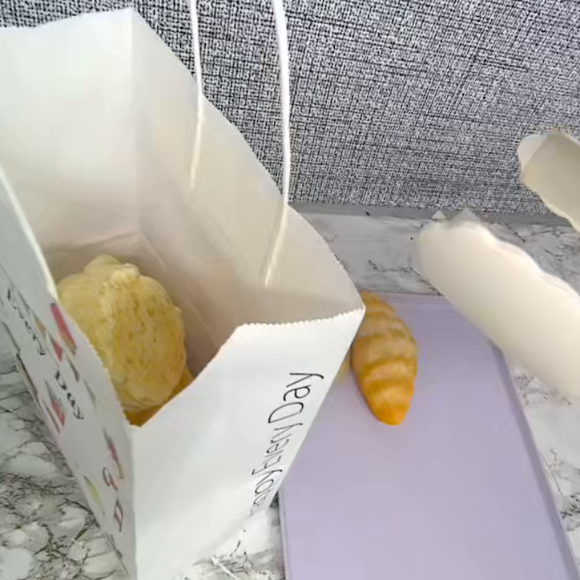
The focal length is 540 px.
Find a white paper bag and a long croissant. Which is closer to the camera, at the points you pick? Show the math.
White paper bag: pixel (82, 143), depth ≈ 33.0 cm
Long croissant: pixel (381, 357), depth ≈ 50.9 cm
Depths: 33.0 < 50.9
Answer: white paper bag
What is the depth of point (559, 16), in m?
0.576
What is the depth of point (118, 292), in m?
0.296
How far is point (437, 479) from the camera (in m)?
0.503
